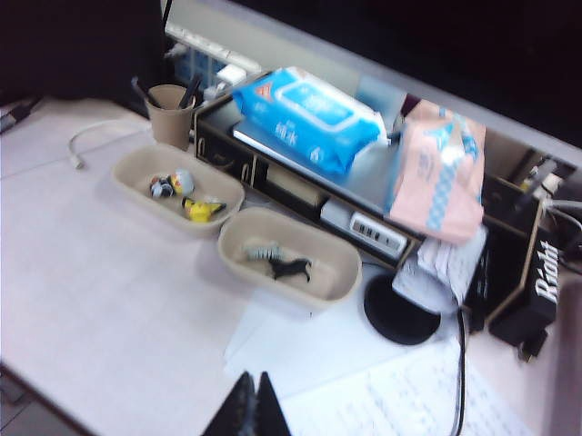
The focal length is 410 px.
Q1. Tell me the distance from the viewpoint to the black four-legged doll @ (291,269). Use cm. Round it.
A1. 56 cm

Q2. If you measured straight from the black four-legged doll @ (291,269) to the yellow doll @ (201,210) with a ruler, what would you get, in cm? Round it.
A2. 15 cm

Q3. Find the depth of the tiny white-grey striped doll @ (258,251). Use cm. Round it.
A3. 57 cm

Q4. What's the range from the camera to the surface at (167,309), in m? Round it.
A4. 0.50 m

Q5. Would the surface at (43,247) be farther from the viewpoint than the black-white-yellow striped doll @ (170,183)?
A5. No

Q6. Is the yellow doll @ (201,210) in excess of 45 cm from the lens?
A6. Yes

